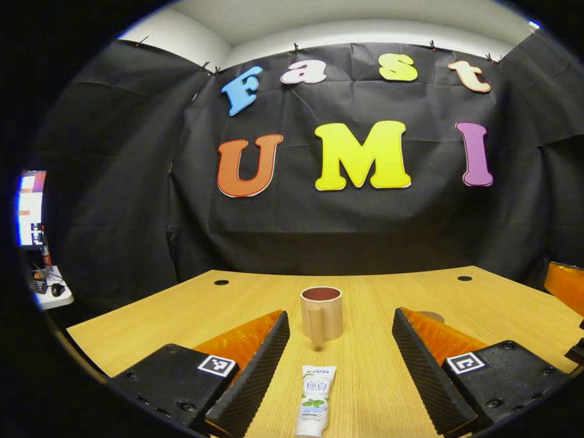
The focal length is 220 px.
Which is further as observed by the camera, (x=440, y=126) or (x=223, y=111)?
(x=223, y=111)

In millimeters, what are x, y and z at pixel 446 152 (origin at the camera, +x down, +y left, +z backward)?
(-310, -579, -626)

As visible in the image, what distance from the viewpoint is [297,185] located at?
784 millimetres

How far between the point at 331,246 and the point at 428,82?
964mm

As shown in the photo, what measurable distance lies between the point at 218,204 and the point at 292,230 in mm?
347

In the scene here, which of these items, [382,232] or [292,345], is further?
[382,232]

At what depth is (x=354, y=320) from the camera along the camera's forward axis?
0.35 m

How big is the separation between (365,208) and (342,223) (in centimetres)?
10.2

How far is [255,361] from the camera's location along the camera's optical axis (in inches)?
3.16

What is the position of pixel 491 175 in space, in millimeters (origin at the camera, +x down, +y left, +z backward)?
(-218, -763, -544)

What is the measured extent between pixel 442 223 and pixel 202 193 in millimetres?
980

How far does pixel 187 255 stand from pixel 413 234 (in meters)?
0.96

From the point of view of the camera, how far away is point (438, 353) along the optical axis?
0.07 m

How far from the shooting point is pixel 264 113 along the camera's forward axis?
2.712ft

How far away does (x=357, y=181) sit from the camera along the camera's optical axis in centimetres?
73.2

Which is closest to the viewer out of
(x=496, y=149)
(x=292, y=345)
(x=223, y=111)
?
(x=292, y=345)

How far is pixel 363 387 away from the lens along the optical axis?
0.550ft

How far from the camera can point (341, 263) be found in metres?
0.72

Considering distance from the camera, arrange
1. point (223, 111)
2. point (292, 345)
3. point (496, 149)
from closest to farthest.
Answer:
point (292, 345)
point (496, 149)
point (223, 111)

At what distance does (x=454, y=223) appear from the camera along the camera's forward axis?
2.024ft

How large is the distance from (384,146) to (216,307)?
800 millimetres

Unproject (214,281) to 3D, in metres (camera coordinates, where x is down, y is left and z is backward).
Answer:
(0.225, 0.265, -0.646)
